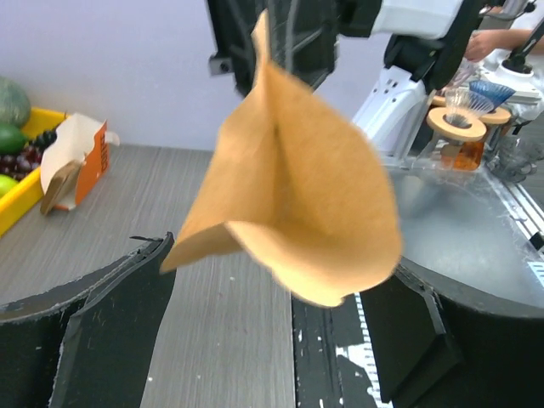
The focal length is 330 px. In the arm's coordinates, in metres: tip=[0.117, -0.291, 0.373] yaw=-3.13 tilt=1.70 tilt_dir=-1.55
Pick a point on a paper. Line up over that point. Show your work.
Paper: at (295, 193)
Going straight down, the gripper lands at: (265, 246)
Offset right in the picture ≈ 0.006 m
Offset up in the picture ≈ -0.016 m (measured parallel to the ground, though from here the point appears above the landing spot)
Picture right, in the arm's axes = (cos(yaw), sin(yaw)) = (cos(-3.13), sin(-3.13)) = (-1.000, -0.012)
Picture up, in the arm's axes = (-sin(yaw), cos(yaw)) = (0.012, -1.000)
Move = offset right · picture right + offset up · picture up = 0.006 · (-1.000, -0.012) + (-0.016) · (0.012, -1.000) = (-0.006, 0.016) m
Goal = tip + move = (0.117, -0.291) + (-0.006, 0.016) = (0.111, -0.275) m
Length of the move = √((-0.006)² + 0.016²) = 0.017 m
Lined up already (within 0.02 m)? 0.017 < 0.02, so yes
